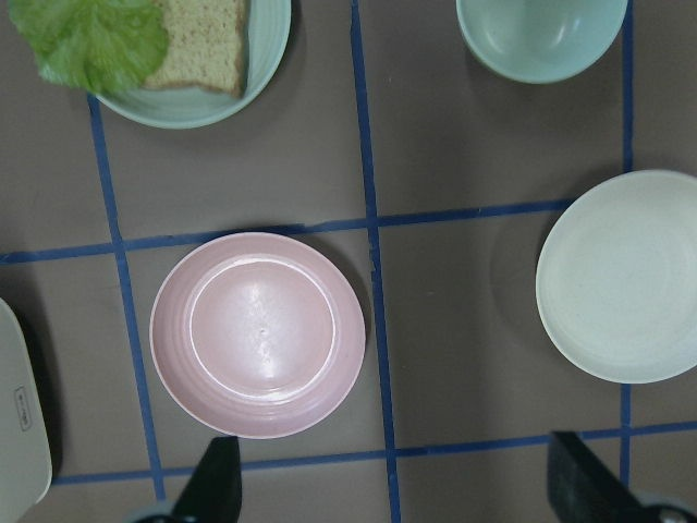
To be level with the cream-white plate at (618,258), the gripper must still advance 327 millimeters.
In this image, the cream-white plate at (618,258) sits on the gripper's right.
